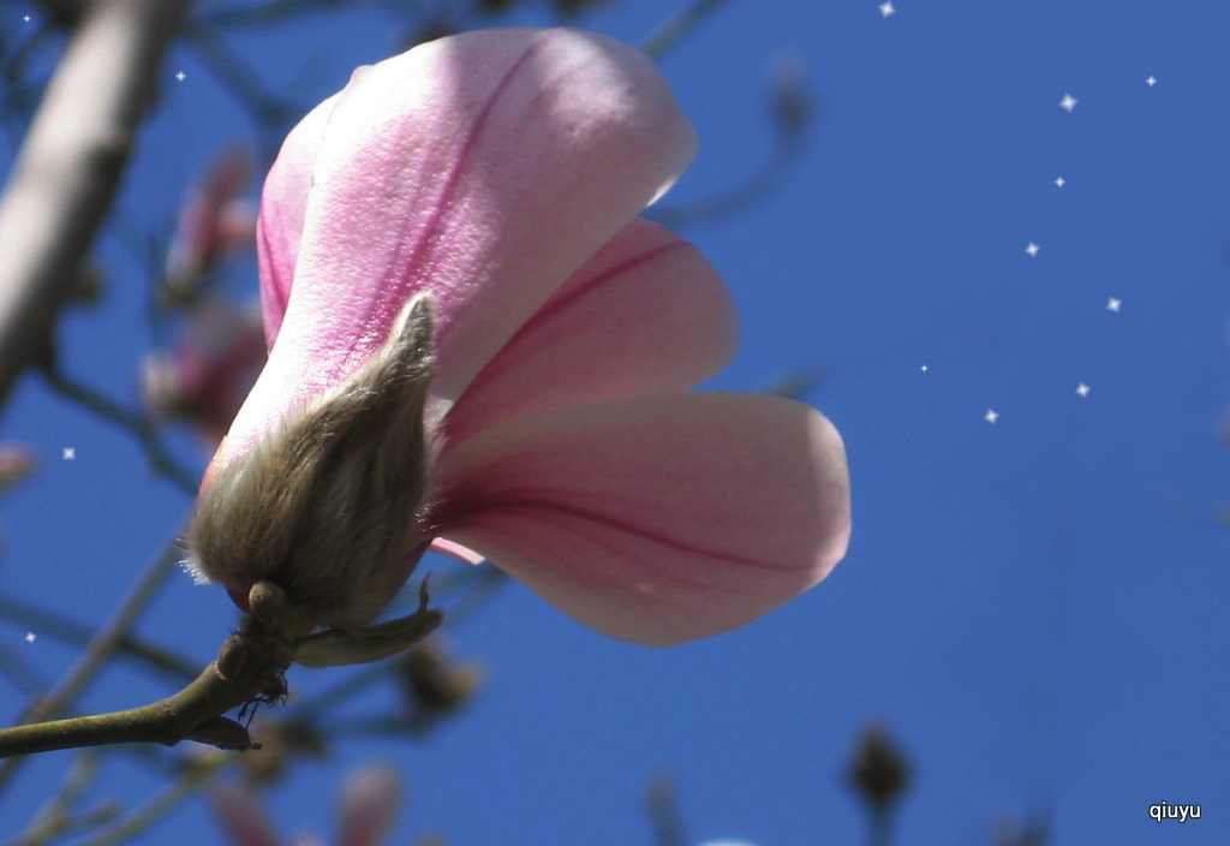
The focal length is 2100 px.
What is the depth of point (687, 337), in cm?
23.6
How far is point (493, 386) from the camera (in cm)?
22.5
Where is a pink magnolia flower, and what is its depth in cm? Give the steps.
Position in the image: (533, 345)
Edge pixels: (342, 94), (740, 625)
Apparent span = √((740 − 342)² + (625 − 94)²) = 664 px
Real span ≈ 7.0 cm
Depth = focal length × real span / apparent span = 2100 × 7.0 / 664 = 22.1 cm
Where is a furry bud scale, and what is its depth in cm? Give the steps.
Position in the image: (329, 490)
Edge pixels: (246, 591), (430, 299)
Apparent span = √((430 − 246)² + (591 − 299)²) = 345 px
Real span ≈ 3.4 cm
Depth = focal length × real span / apparent span = 2100 × 3.4 / 345 = 20.7 cm
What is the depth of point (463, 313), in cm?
21.5
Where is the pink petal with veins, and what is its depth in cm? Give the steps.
Position in the image: (459, 200)
Edge pixels: (215, 458), (648, 59)
Apparent span = √((648 − 215)² + (458 − 59)²) = 589 px
Real span ≈ 6.0 cm
Depth = focal length × real span / apparent span = 2100 × 6.0 / 589 = 21.4 cm
